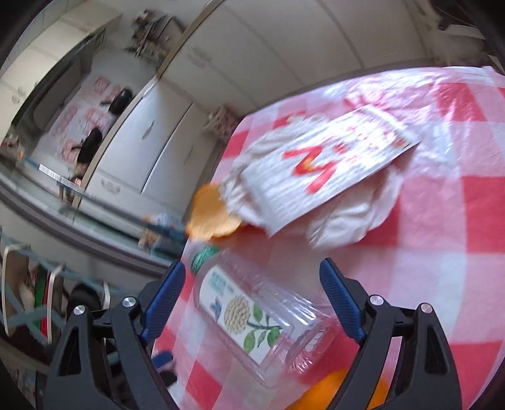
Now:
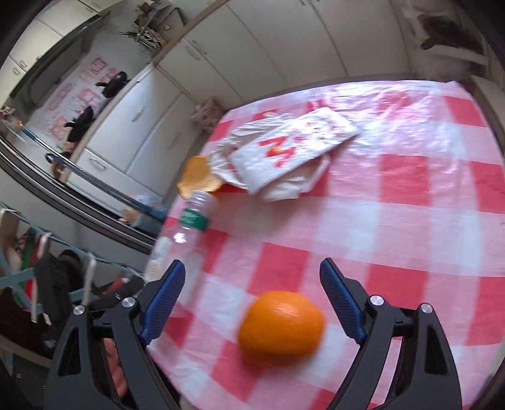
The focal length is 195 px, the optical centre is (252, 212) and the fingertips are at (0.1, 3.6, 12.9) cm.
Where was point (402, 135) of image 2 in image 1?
[478, 146]
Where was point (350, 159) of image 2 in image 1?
[423, 183]
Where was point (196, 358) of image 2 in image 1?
out of view
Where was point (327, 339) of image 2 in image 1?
out of view
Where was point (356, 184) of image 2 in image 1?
[436, 224]
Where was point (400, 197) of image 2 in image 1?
[488, 245]
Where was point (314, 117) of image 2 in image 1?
[356, 118]
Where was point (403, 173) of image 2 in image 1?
[487, 206]
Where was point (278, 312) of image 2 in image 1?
out of view
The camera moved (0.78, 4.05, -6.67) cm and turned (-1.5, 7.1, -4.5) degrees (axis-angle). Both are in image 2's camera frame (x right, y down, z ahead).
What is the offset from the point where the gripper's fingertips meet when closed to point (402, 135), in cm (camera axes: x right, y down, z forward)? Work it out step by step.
In image 1: (478, 146)
Lens distortion: too large to triangulate
Depth by eye: about 14.3 cm
Right of the camera: about 15.3 cm
Down from the camera: about -7.8 cm
From the fingertips = (right, down, depth) - fingertips = (15.3, -7.8, 14.3) - (0.1, 3.6, 12.9) = (15.2, -11.4, 1.4) cm
Is that point where the fingertips would close? no
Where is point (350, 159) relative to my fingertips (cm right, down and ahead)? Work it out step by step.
In image 1: (423, 183)
Lens distortion: too large to triangulate
Depth by eye: about 17.1 cm
Right of the camera: about 9.7 cm
Down from the camera: about -5.3 cm
From the fingertips = (right, down, depth) - fingertips = (9.7, -5.3, 17.1) - (0.1, 3.6, 12.9) = (9.6, -8.9, 4.2) cm
Is that point where the fingertips would close? no
